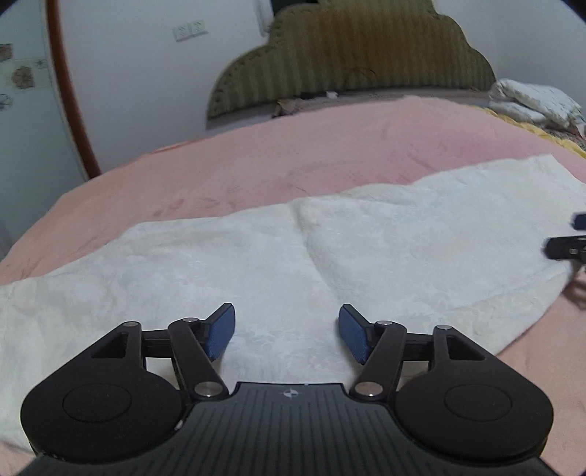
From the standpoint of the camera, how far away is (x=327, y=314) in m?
0.152

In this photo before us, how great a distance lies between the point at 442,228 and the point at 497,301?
74 millimetres

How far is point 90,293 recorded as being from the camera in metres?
0.178

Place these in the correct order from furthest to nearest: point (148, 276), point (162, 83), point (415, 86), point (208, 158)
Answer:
point (415, 86)
point (162, 83)
point (208, 158)
point (148, 276)

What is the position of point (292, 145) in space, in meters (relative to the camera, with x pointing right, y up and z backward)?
(0.002, 0.170, -0.436)

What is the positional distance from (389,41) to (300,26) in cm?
53.8

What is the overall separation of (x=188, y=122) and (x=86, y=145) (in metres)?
0.645

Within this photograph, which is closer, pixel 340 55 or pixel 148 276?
pixel 148 276

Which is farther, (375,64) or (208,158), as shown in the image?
(375,64)

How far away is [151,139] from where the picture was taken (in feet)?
4.240

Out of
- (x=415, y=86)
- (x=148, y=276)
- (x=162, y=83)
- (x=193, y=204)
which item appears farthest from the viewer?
(x=415, y=86)

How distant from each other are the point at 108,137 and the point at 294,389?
168.9 cm

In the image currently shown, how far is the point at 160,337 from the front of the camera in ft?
0.295

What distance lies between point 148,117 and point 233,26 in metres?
0.664

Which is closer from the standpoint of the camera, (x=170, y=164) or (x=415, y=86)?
(x=170, y=164)

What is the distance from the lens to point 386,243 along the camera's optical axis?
184 mm

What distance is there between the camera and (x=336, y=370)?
0.387ft

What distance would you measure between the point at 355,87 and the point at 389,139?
46.43 inches

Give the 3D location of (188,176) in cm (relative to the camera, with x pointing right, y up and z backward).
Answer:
(-16.3, 11.3, -40.5)

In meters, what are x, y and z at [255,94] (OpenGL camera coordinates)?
(-0.182, 0.785, -1.240)

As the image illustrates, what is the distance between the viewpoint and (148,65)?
1.064 m

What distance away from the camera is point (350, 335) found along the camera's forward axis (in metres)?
0.120

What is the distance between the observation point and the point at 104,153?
1259 mm
